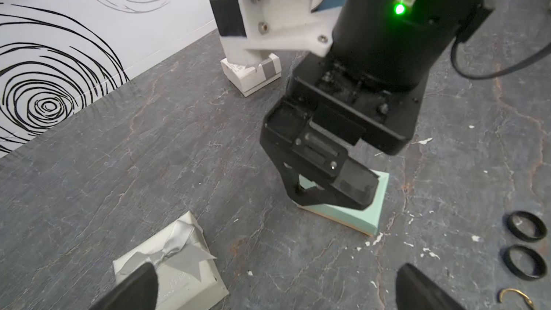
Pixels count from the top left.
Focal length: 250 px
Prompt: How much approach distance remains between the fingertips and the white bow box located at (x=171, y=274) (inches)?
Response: About 2.6 inches

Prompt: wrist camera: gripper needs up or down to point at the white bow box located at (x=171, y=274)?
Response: Down

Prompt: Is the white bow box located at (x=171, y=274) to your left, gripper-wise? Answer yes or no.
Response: Yes

